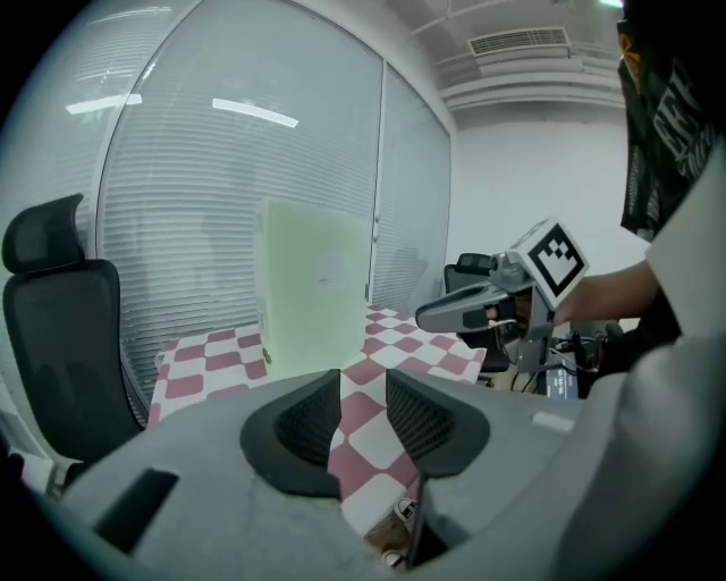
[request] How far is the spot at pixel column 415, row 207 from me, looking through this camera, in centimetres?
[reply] 112 centimeters
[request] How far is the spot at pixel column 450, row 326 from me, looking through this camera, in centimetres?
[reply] 17 centimeters
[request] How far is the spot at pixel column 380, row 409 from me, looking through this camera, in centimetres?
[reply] 26 centimeters
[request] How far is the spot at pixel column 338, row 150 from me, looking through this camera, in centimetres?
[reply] 65 centimeters
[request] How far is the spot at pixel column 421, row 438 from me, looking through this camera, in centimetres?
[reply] 7 centimeters
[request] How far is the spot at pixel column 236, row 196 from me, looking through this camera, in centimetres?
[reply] 44 centimeters
